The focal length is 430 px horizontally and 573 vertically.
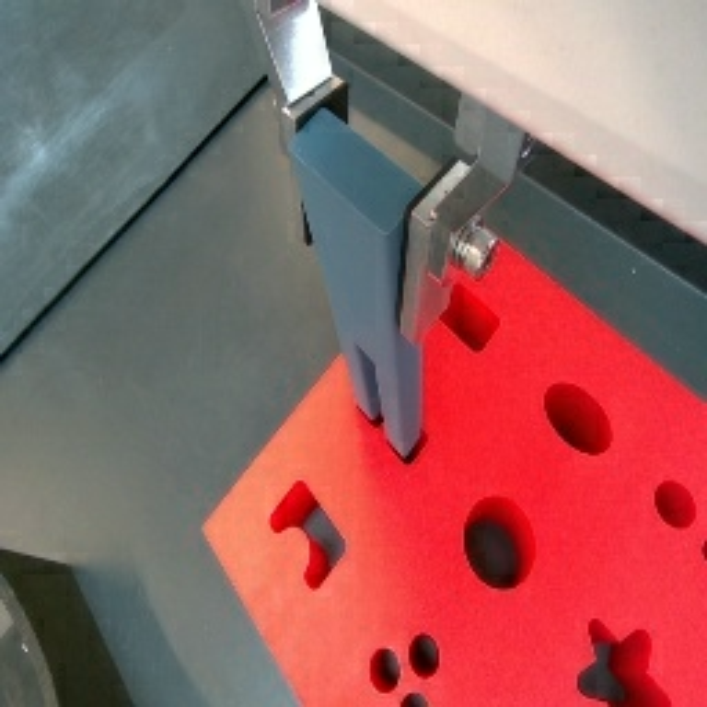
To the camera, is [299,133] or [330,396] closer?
[299,133]

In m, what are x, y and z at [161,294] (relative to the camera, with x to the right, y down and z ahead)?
(-0.161, -0.039, 0.376)

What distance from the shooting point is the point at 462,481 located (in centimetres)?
23.2

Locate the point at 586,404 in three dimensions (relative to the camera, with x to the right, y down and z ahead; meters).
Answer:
(0.136, 0.022, 0.242)

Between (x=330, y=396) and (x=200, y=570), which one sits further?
(x=200, y=570)

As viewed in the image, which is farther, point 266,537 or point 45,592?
point 45,592

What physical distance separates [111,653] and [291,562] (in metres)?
0.15

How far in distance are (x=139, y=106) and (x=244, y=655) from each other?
377 millimetres

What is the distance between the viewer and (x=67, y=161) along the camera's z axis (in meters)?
0.39

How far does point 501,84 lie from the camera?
0.243ft

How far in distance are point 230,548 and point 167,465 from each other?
10.6cm

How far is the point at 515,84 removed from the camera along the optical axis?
72 mm

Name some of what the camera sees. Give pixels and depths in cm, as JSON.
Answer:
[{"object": "board", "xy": [550, 528], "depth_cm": 21.7}, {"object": "peg", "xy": [376, 307], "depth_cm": 13.7}]

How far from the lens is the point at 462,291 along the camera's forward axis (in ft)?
0.91

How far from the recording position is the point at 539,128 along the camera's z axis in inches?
2.86

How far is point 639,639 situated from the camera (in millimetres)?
204

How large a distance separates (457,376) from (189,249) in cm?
26.0

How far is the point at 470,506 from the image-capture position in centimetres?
22.7
